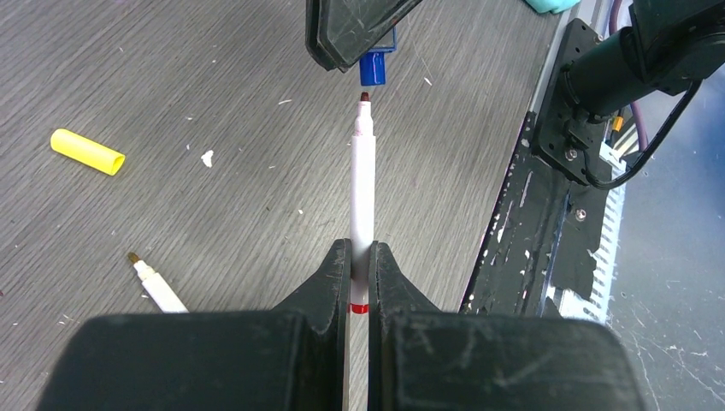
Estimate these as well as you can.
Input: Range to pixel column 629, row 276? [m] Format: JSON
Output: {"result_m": 0.328}
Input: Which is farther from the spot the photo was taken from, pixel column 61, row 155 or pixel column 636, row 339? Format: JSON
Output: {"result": "pixel column 636, row 339"}
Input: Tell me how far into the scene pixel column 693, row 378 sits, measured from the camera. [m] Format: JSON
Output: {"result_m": 0.322}
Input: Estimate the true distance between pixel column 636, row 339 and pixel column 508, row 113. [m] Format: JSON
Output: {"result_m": 0.221}
